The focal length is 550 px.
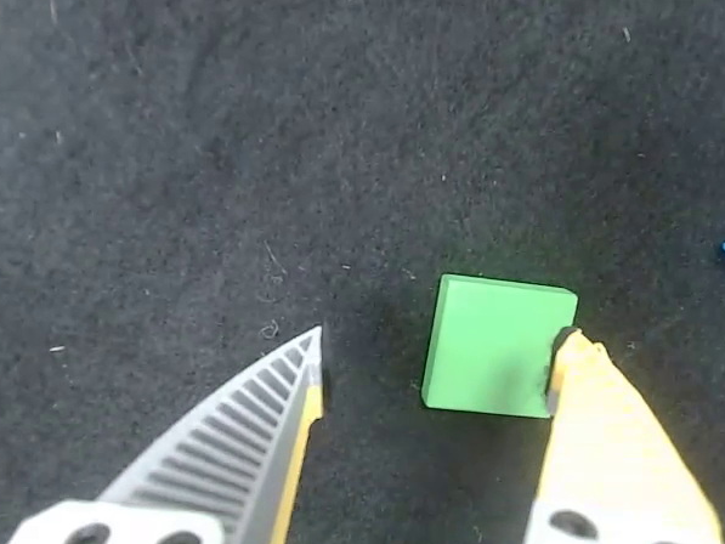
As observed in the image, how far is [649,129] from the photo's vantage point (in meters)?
0.152

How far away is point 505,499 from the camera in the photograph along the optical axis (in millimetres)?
170

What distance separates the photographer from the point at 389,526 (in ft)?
0.551

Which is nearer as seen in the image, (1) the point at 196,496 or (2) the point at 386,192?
(1) the point at 196,496

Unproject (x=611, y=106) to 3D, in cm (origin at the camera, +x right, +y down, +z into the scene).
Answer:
(6.8, -4.6, 15.0)

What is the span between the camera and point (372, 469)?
0.164 metres

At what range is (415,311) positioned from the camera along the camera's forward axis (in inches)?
6.15

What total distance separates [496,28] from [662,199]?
6.8 centimetres

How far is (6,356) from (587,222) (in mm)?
163

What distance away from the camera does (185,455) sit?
90 mm

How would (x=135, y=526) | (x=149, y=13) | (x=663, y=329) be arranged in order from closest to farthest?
(x=135, y=526) < (x=149, y=13) < (x=663, y=329)

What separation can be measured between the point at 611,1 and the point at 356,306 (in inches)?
4.19

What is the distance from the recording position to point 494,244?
155 mm

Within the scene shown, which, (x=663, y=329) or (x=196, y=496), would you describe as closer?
(x=196, y=496)

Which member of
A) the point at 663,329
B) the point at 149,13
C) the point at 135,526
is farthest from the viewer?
the point at 663,329

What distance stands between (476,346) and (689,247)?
70 mm

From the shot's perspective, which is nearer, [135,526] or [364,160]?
[135,526]

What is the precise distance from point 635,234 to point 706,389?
0.181ft

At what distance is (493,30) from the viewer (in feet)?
0.471

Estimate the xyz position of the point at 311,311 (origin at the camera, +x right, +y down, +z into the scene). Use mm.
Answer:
(-14, 11, 154)

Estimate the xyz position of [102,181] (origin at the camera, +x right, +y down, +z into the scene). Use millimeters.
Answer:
(-67, -23, 143)

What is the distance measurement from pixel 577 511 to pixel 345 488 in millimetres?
100

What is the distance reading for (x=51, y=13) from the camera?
0.135 meters
